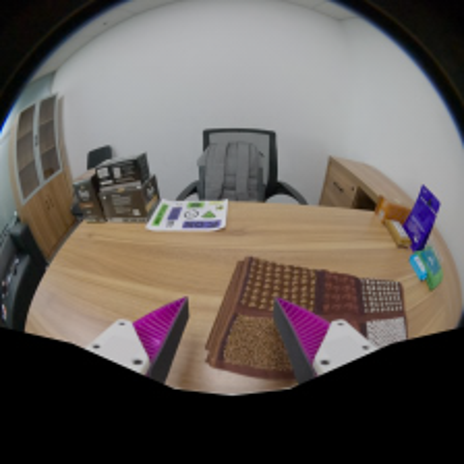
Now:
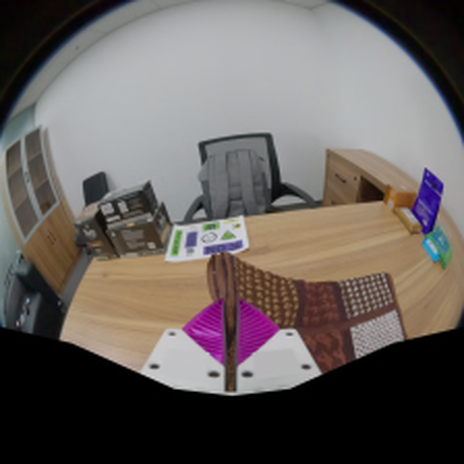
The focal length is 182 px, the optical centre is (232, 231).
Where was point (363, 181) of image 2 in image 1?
[359, 192]
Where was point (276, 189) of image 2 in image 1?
[271, 186]
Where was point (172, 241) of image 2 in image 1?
[157, 212]
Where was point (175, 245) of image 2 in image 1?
[158, 216]
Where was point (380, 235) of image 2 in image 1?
[363, 240]
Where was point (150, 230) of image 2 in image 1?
[137, 198]
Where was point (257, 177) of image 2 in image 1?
[254, 170]
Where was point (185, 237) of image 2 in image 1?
[169, 210]
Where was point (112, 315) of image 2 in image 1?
[87, 271]
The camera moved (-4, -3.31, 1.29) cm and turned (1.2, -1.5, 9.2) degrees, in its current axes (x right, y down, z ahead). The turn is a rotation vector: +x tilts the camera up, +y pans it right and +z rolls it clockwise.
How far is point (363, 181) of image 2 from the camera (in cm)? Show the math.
In image 1: (359, 192)
Lens distortion: too large to triangulate
Depth by eye ≈ 75.5 cm
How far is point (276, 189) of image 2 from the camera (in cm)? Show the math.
In image 1: (271, 186)
Lens distortion: small
Without the rotation = (271, 186) rotated by (-1.2, 1.5, -9.2) degrees = (268, 184)
Disparity in x = 268 - 276 = -8 px, too small to triangulate
Depth by eye ≈ 98.1 cm
